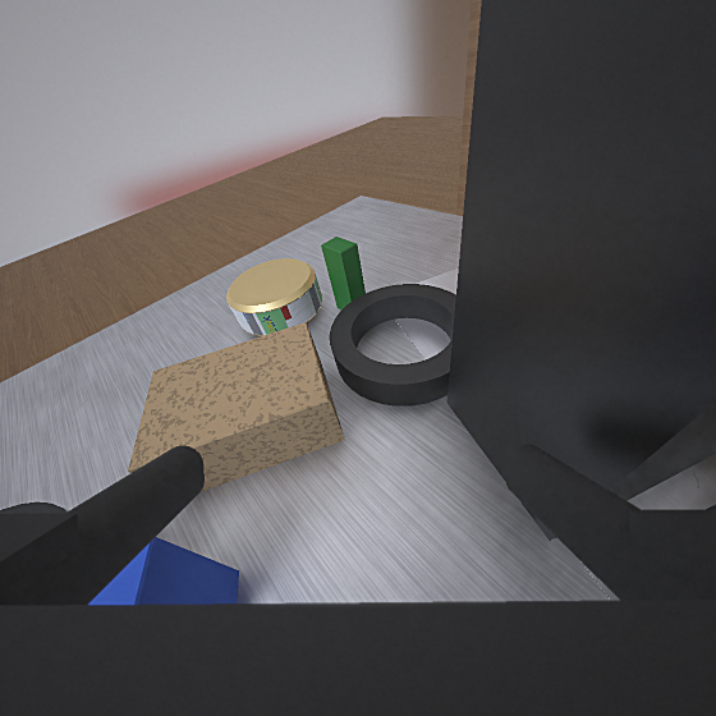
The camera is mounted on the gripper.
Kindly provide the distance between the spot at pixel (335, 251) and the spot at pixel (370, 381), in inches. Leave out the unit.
4.3
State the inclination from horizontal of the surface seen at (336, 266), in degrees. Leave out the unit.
89
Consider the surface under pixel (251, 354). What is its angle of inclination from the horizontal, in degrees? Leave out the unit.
0
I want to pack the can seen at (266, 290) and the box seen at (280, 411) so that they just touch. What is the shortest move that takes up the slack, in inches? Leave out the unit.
1.9
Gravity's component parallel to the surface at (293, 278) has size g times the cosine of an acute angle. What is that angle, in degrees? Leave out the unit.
90
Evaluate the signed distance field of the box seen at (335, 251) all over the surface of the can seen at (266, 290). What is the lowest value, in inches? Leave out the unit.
0.6
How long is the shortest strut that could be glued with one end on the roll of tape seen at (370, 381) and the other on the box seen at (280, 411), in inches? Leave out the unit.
0.4
